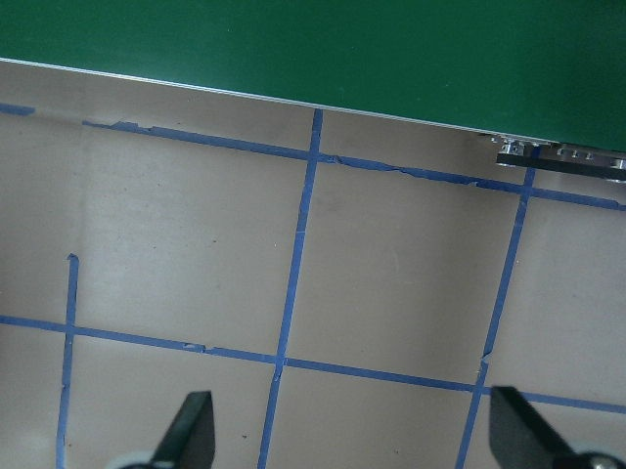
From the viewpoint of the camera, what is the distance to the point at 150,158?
0.495 metres

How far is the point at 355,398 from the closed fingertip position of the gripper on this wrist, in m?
0.413

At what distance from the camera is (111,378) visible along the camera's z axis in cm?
54.2

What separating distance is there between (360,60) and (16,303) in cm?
46.9

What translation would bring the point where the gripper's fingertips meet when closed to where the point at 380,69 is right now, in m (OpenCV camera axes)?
(0.047, -0.206, 0.249)

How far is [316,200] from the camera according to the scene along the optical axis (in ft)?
1.654

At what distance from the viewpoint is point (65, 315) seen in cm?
52.8

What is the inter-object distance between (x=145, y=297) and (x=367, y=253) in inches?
10.23

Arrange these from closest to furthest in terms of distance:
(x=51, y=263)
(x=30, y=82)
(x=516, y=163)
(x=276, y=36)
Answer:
(x=276, y=36) < (x=516, y=163) < (x=30, y=82) < (x=51, y=263)

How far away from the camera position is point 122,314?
52.7 centimetres

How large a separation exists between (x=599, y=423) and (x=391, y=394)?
0.259 m

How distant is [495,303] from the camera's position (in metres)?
0.526

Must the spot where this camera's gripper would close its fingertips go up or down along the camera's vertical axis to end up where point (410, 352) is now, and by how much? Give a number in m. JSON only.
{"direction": "down", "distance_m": 0.081}

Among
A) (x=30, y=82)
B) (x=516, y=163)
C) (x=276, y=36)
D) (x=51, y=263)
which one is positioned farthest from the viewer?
(x=51, y=263)

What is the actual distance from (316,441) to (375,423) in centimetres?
7.5

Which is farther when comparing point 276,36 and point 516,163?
point 516,163

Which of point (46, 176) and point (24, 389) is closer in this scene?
point (46, 176)

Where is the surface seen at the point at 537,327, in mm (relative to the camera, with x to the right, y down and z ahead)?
(260, 109, 531)

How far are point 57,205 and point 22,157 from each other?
0.063 metres

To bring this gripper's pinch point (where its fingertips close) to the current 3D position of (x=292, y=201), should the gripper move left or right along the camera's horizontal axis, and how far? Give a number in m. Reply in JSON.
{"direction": "left", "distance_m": 0.036}

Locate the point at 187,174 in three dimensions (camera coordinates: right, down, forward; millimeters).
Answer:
(-140, -66, 498)

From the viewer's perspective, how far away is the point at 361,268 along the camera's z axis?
518 mm

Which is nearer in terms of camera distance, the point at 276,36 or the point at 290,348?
the point at 276,36

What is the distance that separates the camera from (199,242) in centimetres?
51.2

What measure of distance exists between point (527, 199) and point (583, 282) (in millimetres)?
120

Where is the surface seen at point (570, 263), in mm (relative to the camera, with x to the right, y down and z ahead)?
(291, 33, 517)

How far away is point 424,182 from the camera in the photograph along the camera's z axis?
500 mm
